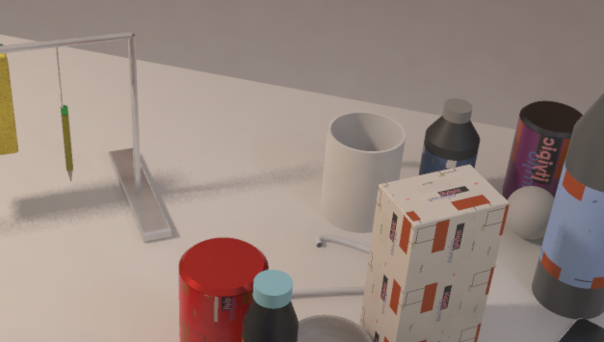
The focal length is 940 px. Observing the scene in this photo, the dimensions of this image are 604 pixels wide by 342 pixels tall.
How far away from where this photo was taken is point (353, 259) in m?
0.958

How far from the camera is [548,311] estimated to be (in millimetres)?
911

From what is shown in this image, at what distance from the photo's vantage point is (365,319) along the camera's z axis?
85.8 cm

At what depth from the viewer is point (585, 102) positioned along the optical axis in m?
2.503

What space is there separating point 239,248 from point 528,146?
14.72 inches

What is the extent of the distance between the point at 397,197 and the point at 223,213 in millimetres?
291

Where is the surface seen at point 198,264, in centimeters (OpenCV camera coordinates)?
(-8.4, 7.6, 76.8)

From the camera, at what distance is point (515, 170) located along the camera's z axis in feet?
3.367

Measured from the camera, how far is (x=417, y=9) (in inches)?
115.24

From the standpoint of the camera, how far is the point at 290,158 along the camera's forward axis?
3.622ft

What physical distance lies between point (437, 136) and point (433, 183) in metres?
0.209

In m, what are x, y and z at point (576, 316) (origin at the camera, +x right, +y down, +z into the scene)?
(0.266, 0.141, 0.902)

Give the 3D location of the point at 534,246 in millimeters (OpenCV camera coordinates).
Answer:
(248, 80, 996)

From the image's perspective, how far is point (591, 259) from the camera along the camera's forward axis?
86.2 centimetres

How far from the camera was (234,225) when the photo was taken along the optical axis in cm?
99.1
